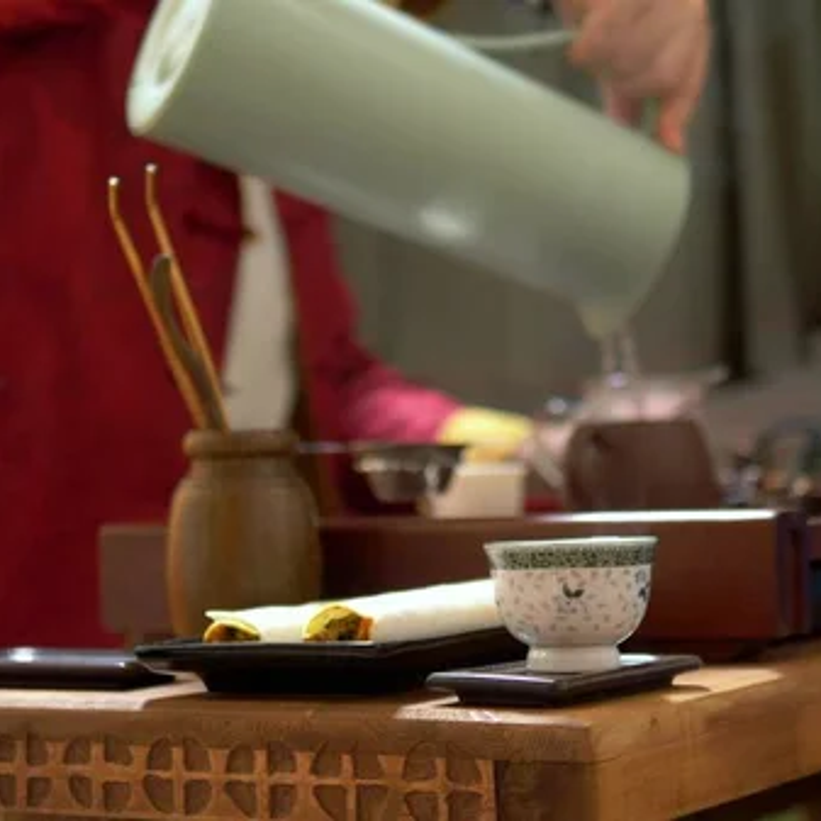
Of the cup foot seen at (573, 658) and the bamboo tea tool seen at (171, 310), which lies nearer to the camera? Going with the cup foot.
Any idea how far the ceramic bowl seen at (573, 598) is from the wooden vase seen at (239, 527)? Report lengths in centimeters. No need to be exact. ~22cm
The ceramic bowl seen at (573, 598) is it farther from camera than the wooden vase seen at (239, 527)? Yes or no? no
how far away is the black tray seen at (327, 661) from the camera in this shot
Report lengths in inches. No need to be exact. Roughly 45in.
